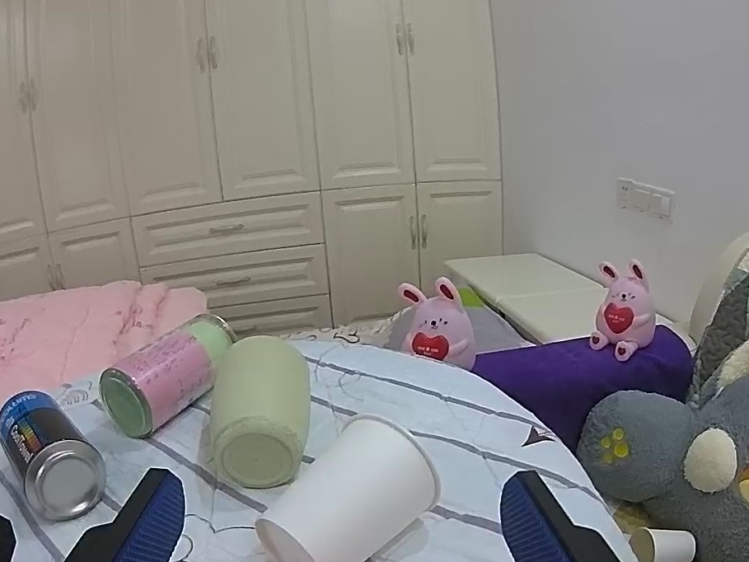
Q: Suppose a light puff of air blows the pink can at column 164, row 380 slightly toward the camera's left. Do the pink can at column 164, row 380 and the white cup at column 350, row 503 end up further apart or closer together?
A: further apart
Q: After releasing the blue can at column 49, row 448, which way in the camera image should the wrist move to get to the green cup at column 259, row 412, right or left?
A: right
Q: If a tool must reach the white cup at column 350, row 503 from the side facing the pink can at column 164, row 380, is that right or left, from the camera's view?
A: left
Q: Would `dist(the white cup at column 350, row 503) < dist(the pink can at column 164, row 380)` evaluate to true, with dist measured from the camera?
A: yes
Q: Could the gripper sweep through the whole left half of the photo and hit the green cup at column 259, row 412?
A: yes
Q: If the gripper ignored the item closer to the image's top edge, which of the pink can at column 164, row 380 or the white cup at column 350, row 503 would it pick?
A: the white cup
